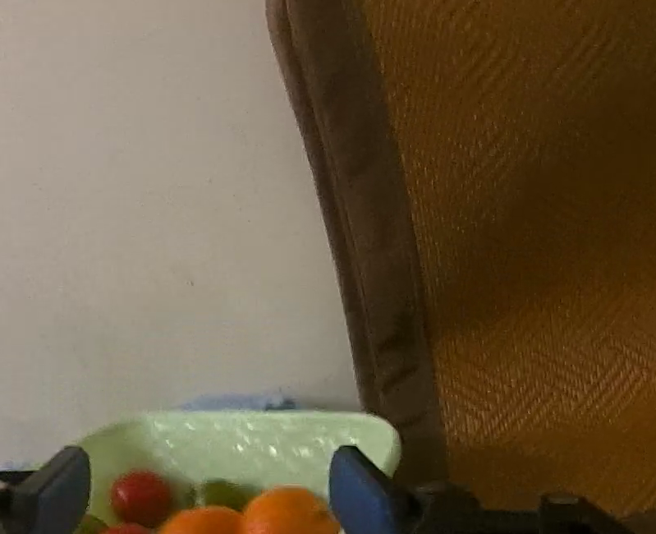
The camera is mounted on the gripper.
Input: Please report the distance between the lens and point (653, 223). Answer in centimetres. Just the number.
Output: 26.5
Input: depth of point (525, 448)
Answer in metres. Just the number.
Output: 0.258
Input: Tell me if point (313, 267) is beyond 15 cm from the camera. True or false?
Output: True
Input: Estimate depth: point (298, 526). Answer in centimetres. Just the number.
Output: 19.0
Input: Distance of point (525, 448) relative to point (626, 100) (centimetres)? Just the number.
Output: 16.1
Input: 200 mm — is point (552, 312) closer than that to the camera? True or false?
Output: False
